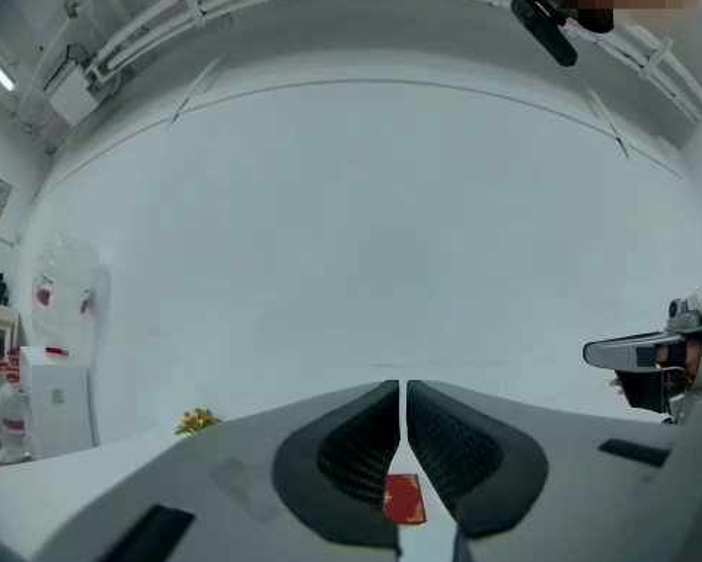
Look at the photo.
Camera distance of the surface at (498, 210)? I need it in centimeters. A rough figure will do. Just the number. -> 53
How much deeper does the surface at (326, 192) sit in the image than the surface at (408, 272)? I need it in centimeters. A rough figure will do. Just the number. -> 9
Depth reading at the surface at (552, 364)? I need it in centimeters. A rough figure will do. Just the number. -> 40
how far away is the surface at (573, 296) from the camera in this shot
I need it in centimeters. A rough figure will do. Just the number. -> 43
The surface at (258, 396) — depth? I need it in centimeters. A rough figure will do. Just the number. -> 51
